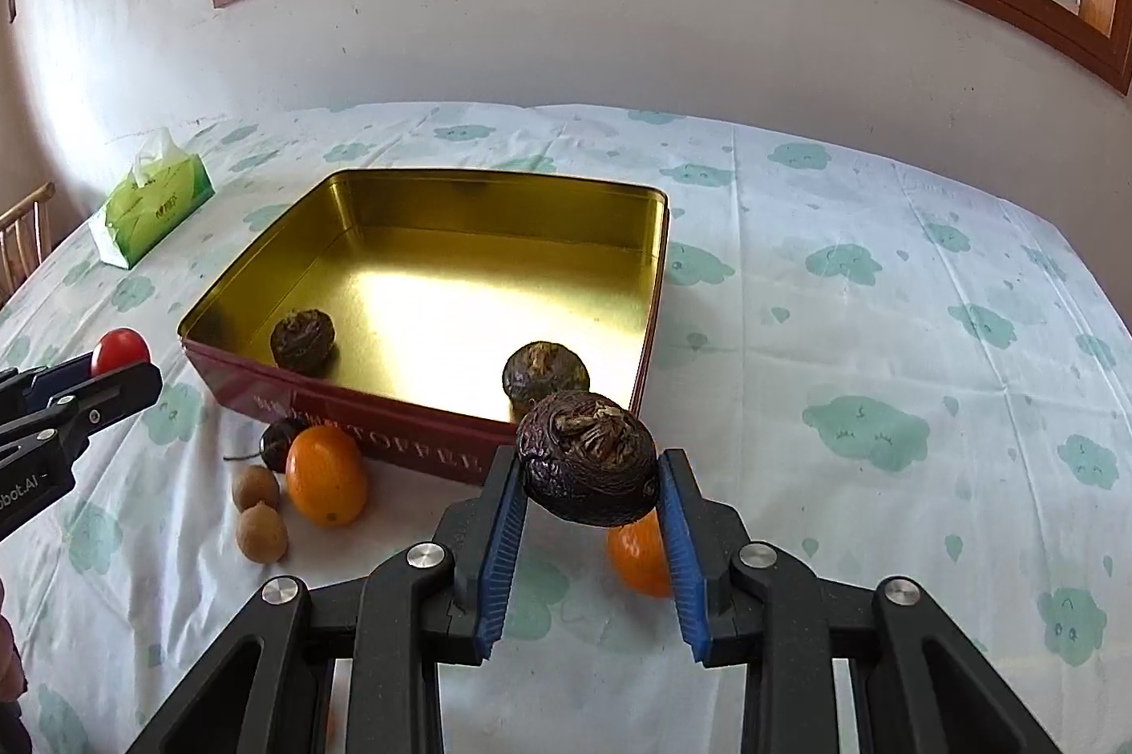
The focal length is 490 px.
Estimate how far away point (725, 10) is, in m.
0.491
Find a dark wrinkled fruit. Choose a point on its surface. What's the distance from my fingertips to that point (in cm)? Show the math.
Where the fingertips would meet: pixel (594, 473), depth ~ 12.9 cm
Dark wrinkled fruit: pixel (586, 456), depth ~ 10.7 cm
Ahead = object depth - fingertip depth = 10.7 - 12.9 = -2.2 cm
Right of the fingertips ~ -0.2 cm
Down from the fingertips ~ -1.0 cm
Total distance = sqrt(ahead**2 + right**2 + down**2) = sqrt((-2.2)**2 + (-0.2)**2 + (-1.0)**2) = 2.4 cm
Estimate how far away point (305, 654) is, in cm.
5.4
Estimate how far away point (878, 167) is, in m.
0.431
